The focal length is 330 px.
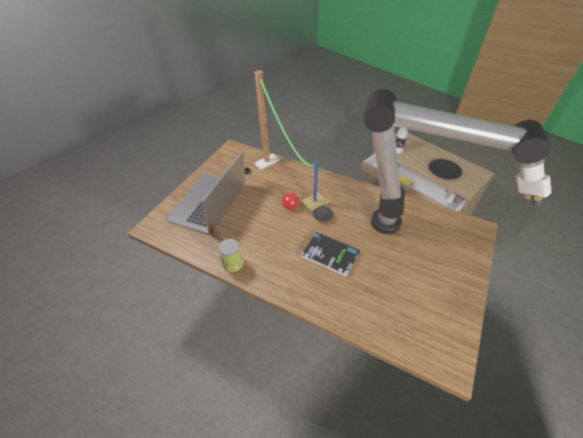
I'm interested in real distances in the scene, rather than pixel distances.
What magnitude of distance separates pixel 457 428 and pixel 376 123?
1.42m

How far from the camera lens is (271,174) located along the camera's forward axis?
156.3cm

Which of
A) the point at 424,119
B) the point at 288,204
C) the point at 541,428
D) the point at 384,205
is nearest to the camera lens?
the point at 424,119

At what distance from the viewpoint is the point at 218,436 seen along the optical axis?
150.2 centimetres

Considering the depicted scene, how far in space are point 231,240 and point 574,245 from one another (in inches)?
89.49

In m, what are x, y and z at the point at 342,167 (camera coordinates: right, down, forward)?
(0.421, -0.421, 2.726)

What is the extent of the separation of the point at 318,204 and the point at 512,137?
710 millimetres

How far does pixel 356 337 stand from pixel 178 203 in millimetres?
922

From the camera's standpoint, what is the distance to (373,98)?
98.2cm

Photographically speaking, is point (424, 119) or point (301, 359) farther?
point (301, 359)

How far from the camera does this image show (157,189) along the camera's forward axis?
8.531 feet

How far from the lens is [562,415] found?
152.7 cm

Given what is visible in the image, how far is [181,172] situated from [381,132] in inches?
81.74

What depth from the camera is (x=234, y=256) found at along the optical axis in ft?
3.76

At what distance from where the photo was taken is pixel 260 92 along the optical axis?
4.389 ft

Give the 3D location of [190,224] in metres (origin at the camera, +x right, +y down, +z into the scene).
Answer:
(-0.408, 0.024, 1.351)

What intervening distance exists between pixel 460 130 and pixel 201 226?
3.198 feet

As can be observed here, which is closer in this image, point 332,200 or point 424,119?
point 424,119

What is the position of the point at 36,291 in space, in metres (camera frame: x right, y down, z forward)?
(-1.544, 0.439, 2.019)

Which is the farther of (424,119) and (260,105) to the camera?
(260,105)

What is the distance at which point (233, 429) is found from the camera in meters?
1.52

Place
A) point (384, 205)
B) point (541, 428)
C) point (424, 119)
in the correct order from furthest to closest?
point (541, 428) → point (384, 205) → point (424, 119)

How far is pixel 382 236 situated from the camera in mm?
1304
